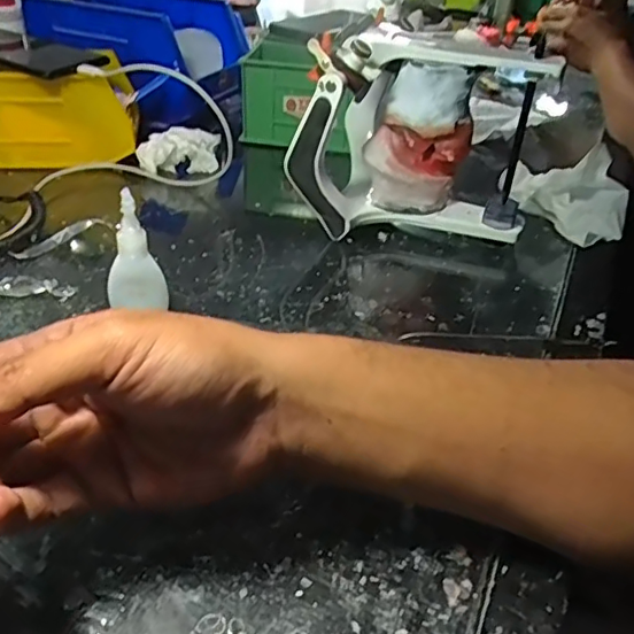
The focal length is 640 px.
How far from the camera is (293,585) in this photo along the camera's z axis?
0.881 ft

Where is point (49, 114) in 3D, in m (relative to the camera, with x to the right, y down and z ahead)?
(-0.245, -0.186, 0.587)

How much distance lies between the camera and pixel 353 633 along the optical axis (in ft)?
0.830

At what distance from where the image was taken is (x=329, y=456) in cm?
25.8

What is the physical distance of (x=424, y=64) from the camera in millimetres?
460

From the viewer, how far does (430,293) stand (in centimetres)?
45.8

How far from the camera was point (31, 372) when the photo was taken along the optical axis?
0.703 feet

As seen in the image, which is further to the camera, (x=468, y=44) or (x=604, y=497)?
(x=468, y=44)

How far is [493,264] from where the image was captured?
0.525 metres

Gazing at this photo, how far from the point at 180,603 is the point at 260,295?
9.21 inches

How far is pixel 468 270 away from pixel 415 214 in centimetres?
6.4

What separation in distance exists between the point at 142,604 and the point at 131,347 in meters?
0.111

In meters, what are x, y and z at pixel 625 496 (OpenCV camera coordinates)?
(0.126, 0.073, 0.261)

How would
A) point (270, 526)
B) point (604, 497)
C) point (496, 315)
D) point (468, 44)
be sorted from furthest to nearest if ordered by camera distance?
point (468, 44) → point (496, 315) → point (270, 526) → point (604, 497)

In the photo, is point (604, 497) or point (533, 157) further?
point (533, 157)

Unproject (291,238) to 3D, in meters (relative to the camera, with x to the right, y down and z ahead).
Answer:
(-0.021, -0.065, 0.529)

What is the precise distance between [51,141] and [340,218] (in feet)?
0.975

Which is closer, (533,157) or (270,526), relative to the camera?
(270,526)

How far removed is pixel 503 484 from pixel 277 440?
0.313 feet

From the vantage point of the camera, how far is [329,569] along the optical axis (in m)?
0.275

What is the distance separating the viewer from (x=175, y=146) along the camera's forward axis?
1.972ft

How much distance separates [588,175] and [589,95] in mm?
404

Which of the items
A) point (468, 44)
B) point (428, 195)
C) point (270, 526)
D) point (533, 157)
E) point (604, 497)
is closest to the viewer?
point (604, 497)
